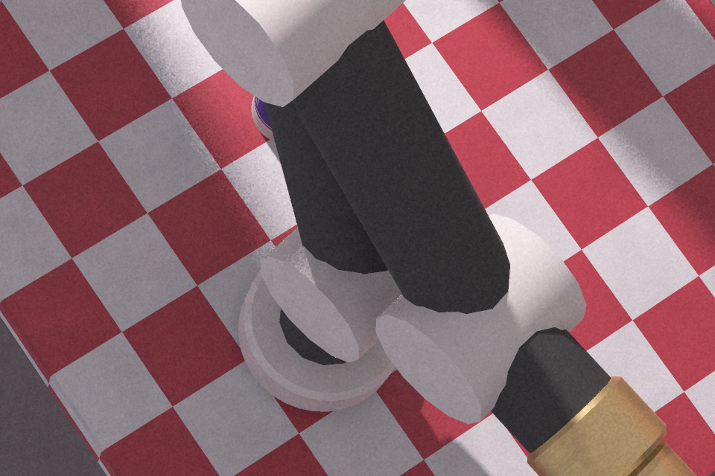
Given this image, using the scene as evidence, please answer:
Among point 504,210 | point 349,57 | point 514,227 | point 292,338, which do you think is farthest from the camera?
point 504,210

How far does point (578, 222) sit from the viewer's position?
1.499 meters

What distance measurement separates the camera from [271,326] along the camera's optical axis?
1405 millimetres

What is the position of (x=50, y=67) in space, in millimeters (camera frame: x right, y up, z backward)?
(-192, 107, -1468)

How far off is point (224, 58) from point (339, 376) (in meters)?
0.324

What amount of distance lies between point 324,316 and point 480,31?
320 millimetres

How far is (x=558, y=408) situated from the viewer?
1.218 metres

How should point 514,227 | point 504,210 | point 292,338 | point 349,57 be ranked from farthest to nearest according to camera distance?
point 504,210 > point 292,338 > point 514,227 > point 349,57

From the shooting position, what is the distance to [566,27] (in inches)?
60.65

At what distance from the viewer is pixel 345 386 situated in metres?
1.401

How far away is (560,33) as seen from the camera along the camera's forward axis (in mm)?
1538

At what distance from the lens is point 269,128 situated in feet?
4.805

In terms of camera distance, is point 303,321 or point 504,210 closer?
point 303,321

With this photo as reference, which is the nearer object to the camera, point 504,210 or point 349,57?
point 349,57

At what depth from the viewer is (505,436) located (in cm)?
144.6

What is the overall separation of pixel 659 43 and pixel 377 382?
1.045 ft

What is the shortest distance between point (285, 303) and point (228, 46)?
235 millimetres

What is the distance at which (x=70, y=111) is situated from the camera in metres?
1.462

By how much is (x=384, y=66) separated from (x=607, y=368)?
40.7cm

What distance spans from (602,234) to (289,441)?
9.73 inches

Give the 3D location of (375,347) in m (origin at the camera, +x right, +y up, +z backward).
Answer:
(0.011, -0.066, -1.412)

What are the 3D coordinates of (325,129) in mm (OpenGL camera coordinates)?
(-16, 53, -1142)

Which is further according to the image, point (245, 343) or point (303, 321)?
point (245, 343)
